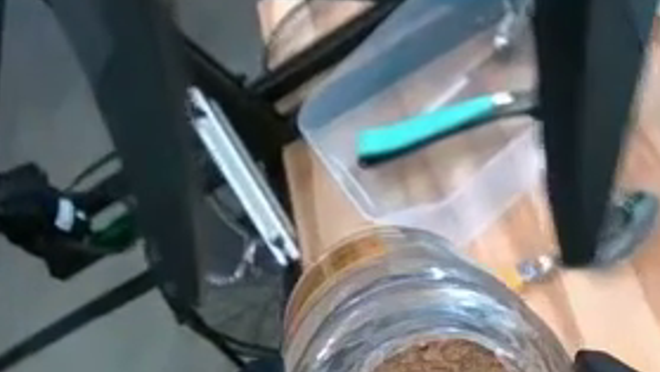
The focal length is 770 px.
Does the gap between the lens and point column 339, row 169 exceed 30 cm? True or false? true
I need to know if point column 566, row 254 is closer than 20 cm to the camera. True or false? true
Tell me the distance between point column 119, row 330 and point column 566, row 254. 199 cm
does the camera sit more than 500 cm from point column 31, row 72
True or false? false
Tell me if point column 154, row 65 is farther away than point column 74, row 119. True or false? false
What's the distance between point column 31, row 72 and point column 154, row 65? 298 cm
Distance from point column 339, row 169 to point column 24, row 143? 232 cm
